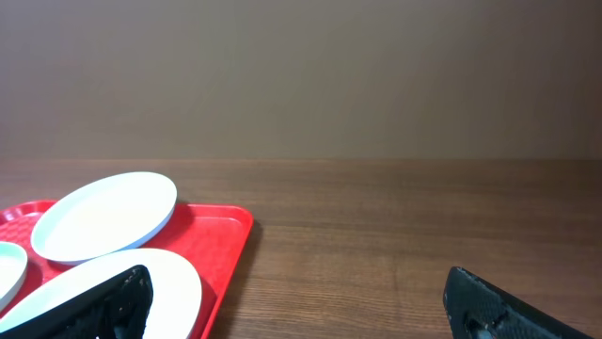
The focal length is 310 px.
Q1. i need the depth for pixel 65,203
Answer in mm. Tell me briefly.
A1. Looking through the camera, pixel 65,203 is about 447 millimetres away.

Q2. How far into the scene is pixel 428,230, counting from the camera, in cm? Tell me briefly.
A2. Pixel 428,230 is at a depth of 39.8 centimetres.

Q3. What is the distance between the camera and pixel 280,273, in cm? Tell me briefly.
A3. The range from the camera to pixel 280,273 is 34.2 centimetres.

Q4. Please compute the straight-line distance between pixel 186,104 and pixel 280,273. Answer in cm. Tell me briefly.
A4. In the real scene, pixel 186,104 and pixel 280,273 are separated by 41.1 centimetres, point to point.

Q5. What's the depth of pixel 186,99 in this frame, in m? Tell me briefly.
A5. Pixel 186,99 sits 0.598 metres from the camera.

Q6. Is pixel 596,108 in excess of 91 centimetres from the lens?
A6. no

